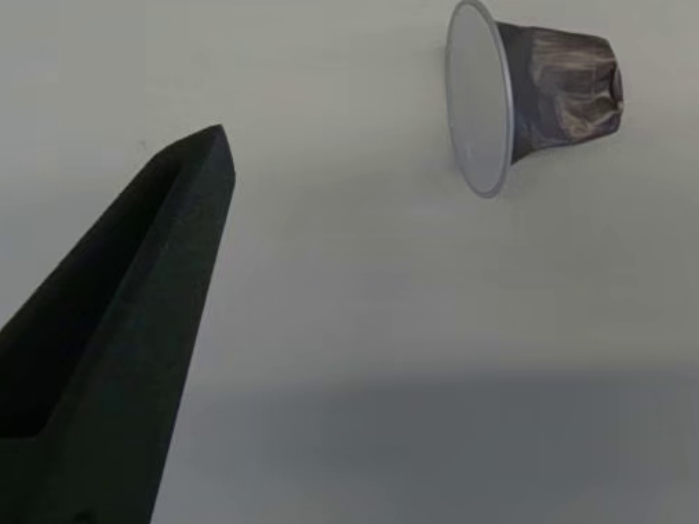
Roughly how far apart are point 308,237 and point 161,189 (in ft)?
0.28

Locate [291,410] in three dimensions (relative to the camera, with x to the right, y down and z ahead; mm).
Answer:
(-11, 31, 198)

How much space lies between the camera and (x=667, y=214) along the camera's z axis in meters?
0.18

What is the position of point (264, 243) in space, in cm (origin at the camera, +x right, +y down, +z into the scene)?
(-1.7, -0.4, 19.6)

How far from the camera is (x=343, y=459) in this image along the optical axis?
0.20m

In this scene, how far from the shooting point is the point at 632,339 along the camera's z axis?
0.18 metres

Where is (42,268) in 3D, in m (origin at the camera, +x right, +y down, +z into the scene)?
(-0.064, 0.001, 0.206)

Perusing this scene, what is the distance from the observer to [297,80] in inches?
7.57

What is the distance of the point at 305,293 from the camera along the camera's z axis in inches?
7.70

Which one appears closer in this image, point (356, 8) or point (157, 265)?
point (157, 265)

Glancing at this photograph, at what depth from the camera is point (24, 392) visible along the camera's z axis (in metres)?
0.09

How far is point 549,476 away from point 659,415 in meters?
0.03

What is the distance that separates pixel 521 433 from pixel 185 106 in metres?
0.10

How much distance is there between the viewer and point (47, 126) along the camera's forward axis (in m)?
0.20

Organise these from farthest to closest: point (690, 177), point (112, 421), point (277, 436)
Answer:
point (277, 436)
point (690, 177)
point (112, 421)

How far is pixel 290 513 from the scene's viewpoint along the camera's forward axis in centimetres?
20.0

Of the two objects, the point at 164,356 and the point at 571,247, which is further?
the point at 571,247

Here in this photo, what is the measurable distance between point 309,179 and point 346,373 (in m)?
0.04

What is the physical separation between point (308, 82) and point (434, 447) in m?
0.08

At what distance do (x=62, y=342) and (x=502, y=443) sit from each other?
11.9 cm

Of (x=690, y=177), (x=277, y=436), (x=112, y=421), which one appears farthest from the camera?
(x=277, y=436)

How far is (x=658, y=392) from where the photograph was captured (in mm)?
183
